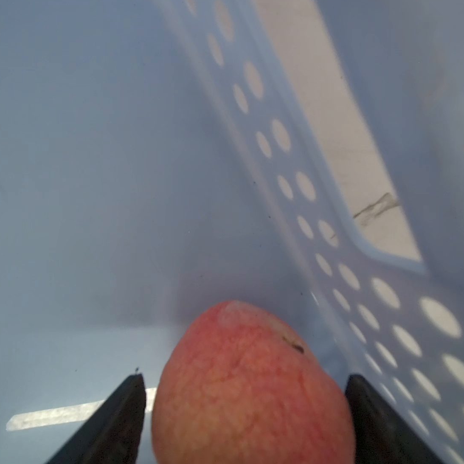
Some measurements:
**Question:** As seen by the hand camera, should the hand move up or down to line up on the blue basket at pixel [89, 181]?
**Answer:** up

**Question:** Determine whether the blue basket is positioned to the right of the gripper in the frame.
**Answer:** no

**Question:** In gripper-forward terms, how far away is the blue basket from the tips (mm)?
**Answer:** 33 mm

